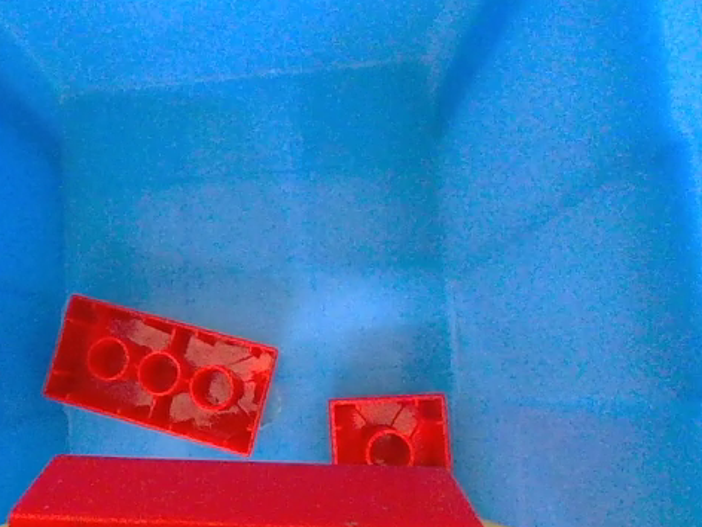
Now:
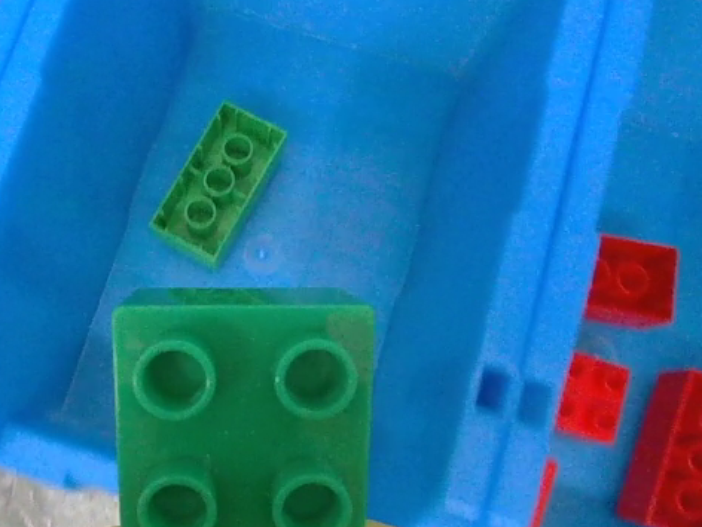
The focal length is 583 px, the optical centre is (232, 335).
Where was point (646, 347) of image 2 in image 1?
[312, 368]
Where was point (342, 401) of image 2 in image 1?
moved
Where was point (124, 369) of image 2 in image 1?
moved
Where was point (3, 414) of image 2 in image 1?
out of view
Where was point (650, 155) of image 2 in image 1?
[244, 109]
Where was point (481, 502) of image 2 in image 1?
out of view
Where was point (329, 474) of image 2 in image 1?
moved
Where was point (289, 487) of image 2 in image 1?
moved
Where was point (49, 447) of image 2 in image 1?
out of view
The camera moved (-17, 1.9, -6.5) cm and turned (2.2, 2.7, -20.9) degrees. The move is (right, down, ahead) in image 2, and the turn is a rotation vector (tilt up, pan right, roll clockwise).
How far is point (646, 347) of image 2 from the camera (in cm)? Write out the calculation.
In image 1: (312, 368)
Lens distortion: small
Corrected for the turn = (312, 368) rotated by (-2.2, -2.7, 20.9) degrees = (264, 411)
Parallax in x = 264 - 646 = -382 px
Pixels from centre = 264 - 232 = 32 px
Depth = (focal length * move right - pixels from centre * move ahead) / parallax = (583 * (-17) - 32 * (-6.5)) / (-382) = (-9911 - (-208)) / (-382) = -9703 / (-382) = 25.4 cm
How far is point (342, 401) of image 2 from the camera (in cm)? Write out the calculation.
In image 1: it moved, so can't triangulate
Depth: about 6.9 cm
